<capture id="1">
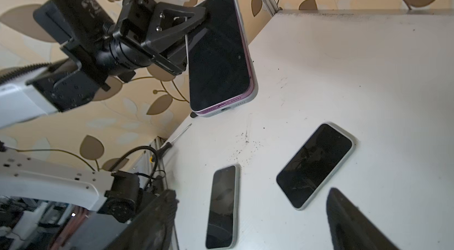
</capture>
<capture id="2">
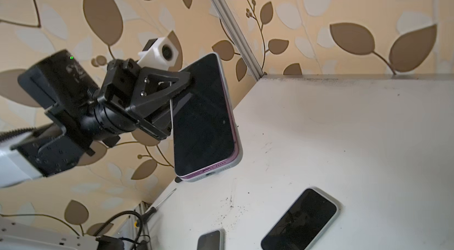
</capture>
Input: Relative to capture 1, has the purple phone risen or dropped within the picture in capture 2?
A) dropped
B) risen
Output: A
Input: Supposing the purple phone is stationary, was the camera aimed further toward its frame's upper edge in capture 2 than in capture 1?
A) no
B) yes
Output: B
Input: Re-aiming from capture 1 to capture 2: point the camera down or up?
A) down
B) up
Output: B
